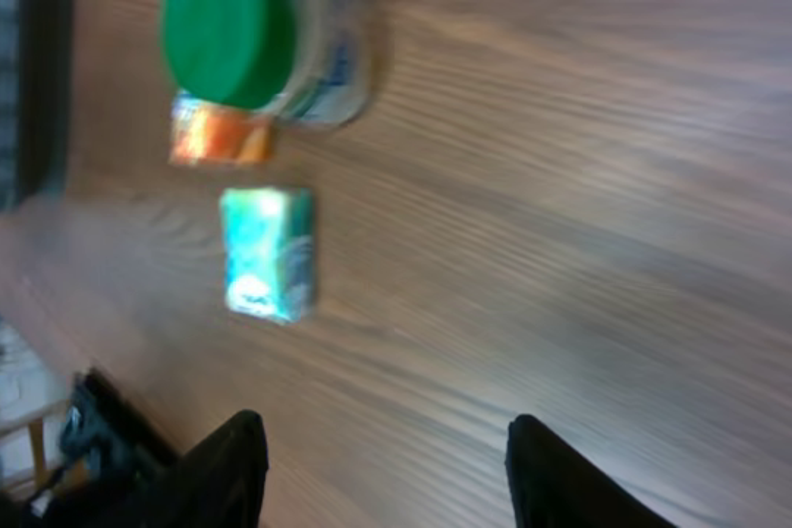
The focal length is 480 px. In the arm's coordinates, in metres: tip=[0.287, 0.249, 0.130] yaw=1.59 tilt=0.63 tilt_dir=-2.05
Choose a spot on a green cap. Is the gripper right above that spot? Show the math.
Green cap: pixel (229, 37)
Where the gripper would land: (559, 304)
Offset right in the image ≈ -0.110 m
Offset up in the image ≈ 0.108 m
Image right, in the arm's axes = (cos(yaw), sin(yaw)) = (cos(1.59), sin(1.59)) = (-0.019, 1.000)
Image up, in the arm's axes = (-sin(yaw), cos(yaw)) = (-1.000, -0.019)
Move = offset right × image right + offset up × image up = -0.110 × (-0.019, 1.000) + 0.108 × (-1.000, -0.019) = (-0.106, -0.112) m
New position = tip + move = (0.287, 0.249) + (-0.106, -0.112) = (0.181, 0.137) m
Length of the move = √((-0.106)² + (-0.112)²) = 0.154 m
Lined up (within 0.02 m)? 0.154 ≥ 0.02, so no
